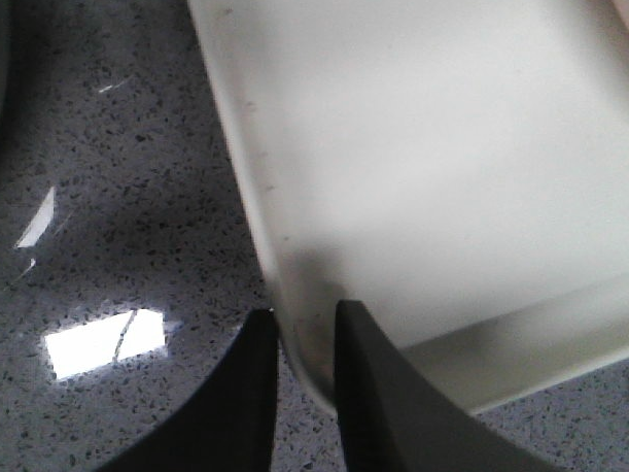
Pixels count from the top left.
Input: For this image, is the camera closer to the point at column 412, row 176 or not, when compared with the point at column 40, row 3? True or false?
Output: True
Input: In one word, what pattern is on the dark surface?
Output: Speckled
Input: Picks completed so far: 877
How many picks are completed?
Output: 877 picks are completed so far.
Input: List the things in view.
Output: A white container, black gripper fingers and a dark speckled surface.
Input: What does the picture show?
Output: A black gripper is at the edge of a white, open container on a dark speckled surface.
Input: how far away is the tray at column 419, row 141 from the point at column 89, row 178
(Unit: centimetres) Round it.
Output: Roughly 12 cm
Input: Distance of the tray at column 419, row 141 from the lens? (Unit: centimetres) Round it.
Output: Roughly 13 cm
Input: The point at column 341, row 14 or the point at column 89, row 178: which one is farther away from the camera?
Output: The point at column 89, row 178
